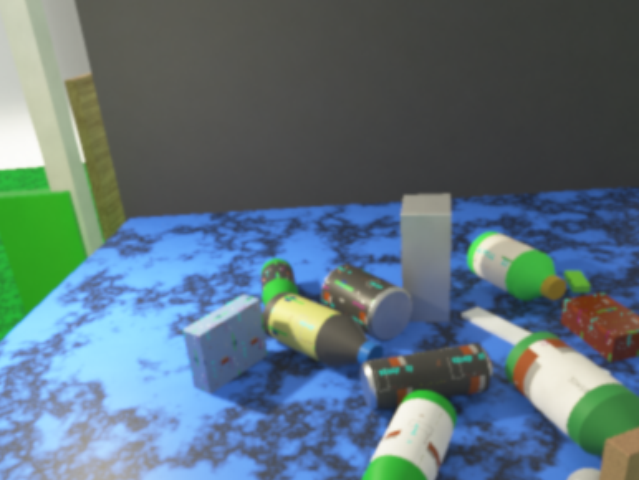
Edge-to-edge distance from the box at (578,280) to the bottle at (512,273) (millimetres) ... 33
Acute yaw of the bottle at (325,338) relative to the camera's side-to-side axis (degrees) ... 45
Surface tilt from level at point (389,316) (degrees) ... 90
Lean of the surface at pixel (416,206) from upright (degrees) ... 89
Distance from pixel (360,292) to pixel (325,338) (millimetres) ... 98
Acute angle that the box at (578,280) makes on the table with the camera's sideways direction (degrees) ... 84
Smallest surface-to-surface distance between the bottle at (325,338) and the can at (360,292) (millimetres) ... 15
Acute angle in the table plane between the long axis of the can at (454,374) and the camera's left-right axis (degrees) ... 11
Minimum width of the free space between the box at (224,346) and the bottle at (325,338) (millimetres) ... 13
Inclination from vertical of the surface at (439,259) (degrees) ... 0
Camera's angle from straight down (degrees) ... 69
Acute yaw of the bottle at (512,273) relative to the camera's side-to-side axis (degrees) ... 67
